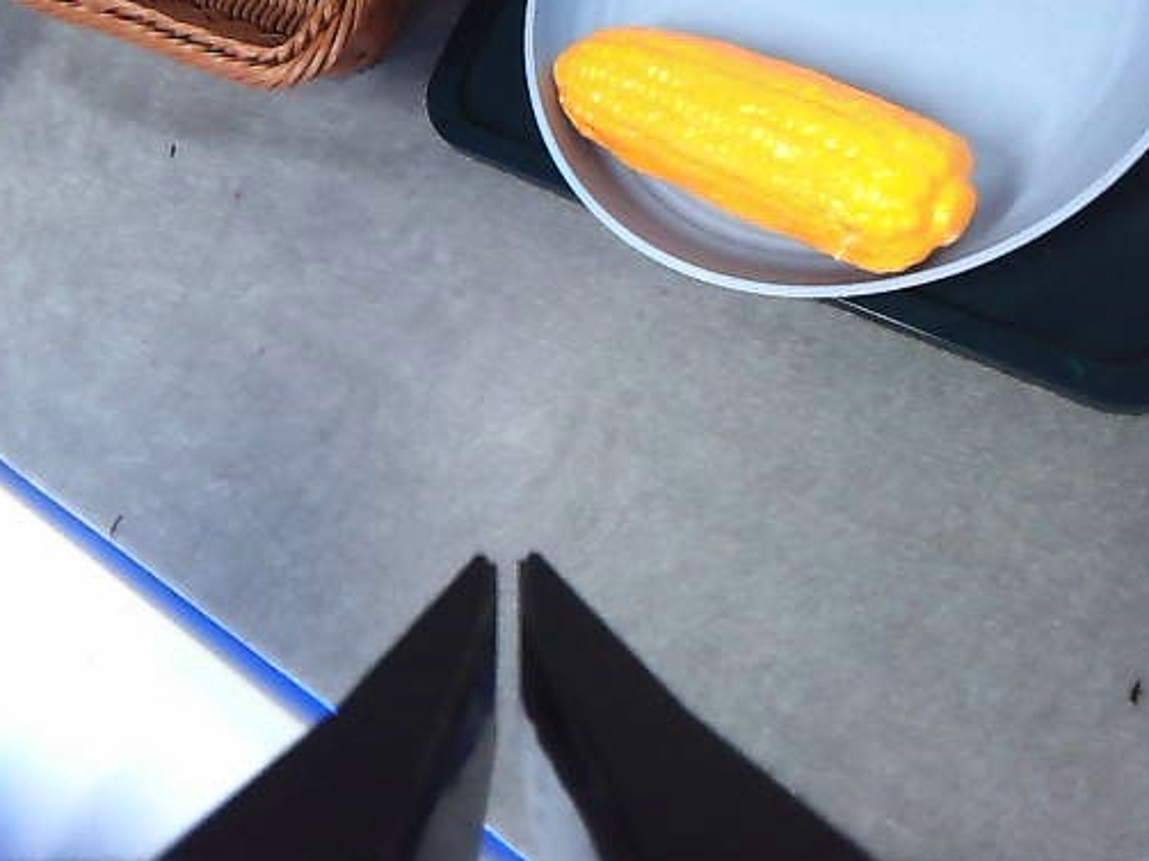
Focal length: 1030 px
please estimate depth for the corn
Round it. 11 inches
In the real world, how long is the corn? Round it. 5 inches
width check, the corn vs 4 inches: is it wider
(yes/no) No
